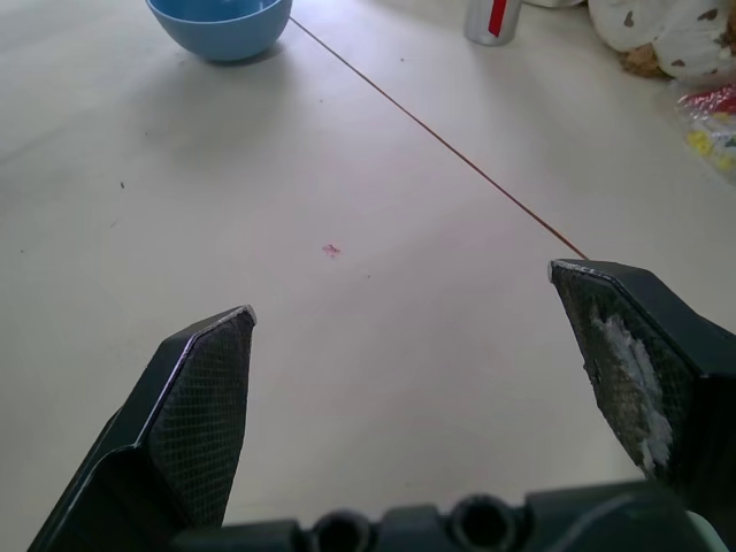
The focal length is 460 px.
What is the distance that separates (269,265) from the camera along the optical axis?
27.3cm

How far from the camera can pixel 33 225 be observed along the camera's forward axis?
0.954 feet

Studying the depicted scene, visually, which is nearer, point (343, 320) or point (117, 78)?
point (343, 320)

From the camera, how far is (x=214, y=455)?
0.074 m

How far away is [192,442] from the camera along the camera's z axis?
6.9 cm

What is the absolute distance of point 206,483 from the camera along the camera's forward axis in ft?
0.230

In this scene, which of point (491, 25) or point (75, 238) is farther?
point (491, 25)

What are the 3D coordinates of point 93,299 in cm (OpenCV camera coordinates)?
(-15.8, 1.4, 26.5)

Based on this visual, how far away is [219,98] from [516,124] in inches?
9.47

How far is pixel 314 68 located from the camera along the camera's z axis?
38.5 centimetres

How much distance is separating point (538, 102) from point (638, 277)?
0.353m

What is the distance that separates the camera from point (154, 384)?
0.068 metres

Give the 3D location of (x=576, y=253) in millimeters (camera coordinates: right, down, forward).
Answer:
(141, -14, 297)

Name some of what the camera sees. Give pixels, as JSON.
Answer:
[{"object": "blue bowl", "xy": [222, 24]}]

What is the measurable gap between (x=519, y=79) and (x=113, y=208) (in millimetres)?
342

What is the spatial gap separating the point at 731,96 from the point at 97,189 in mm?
462

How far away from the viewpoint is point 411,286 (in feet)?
0.903

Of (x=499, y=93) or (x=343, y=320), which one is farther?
(x=499, y=93)
